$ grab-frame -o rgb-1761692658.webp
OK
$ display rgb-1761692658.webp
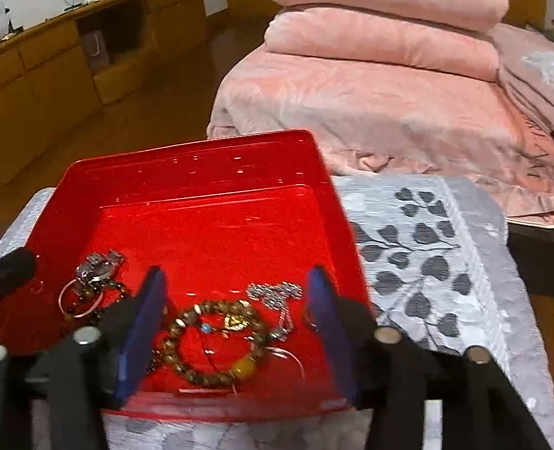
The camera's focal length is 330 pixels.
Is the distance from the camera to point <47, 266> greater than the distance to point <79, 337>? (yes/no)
Yes.
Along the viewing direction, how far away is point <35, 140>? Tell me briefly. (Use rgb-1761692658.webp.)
Close to 1221 millimeters.
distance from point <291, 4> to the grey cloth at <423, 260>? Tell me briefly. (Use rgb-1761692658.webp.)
That's roughly 738 millimeters.
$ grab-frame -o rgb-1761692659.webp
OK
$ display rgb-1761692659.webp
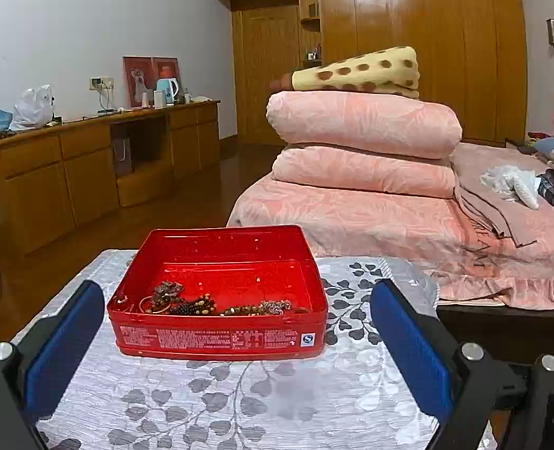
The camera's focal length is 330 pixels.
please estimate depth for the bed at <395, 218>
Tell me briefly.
About 876 millimeters.
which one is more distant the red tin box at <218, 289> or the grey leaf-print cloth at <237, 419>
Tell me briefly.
The red tin box, it's more distant.
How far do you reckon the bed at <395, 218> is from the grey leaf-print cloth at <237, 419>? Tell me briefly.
Somewhere around 733 millimeters.
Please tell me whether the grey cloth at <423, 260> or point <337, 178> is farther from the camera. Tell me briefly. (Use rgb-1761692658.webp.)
It would be point <337, 178>.
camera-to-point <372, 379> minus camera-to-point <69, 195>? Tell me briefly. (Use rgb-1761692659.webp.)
I'd say -1211 millimeters.
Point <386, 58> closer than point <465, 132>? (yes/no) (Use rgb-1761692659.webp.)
Yes.
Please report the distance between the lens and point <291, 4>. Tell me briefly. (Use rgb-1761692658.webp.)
Roughly 696 millimeters from the viewpoint.
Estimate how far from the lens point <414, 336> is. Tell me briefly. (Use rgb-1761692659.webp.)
The depth is 88 millimeters.
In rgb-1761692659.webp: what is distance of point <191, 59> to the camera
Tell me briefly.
About 3055 millimeters.
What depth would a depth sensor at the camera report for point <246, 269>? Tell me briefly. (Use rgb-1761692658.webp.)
Close to 272 millimeters.
